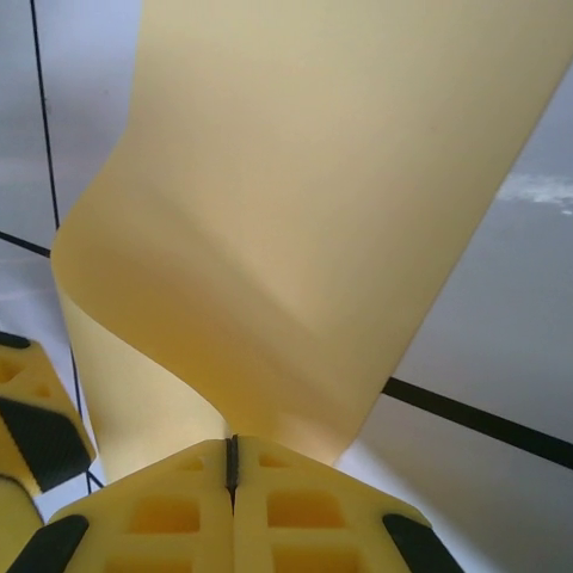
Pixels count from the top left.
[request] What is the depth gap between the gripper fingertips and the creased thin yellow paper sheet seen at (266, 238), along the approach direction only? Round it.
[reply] 1in
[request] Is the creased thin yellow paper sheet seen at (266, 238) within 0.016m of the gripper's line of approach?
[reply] no
